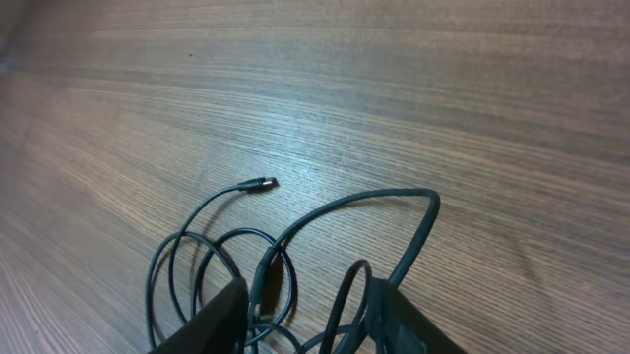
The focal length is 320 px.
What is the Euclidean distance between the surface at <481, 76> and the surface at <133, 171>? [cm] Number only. 31.3
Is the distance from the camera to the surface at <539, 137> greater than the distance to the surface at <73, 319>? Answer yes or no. no
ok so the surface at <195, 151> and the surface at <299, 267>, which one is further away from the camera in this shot surface at <195, 151>
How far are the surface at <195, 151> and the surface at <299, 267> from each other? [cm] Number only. 14.6
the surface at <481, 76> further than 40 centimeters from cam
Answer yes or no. no
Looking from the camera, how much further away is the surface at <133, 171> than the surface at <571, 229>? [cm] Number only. 16.5
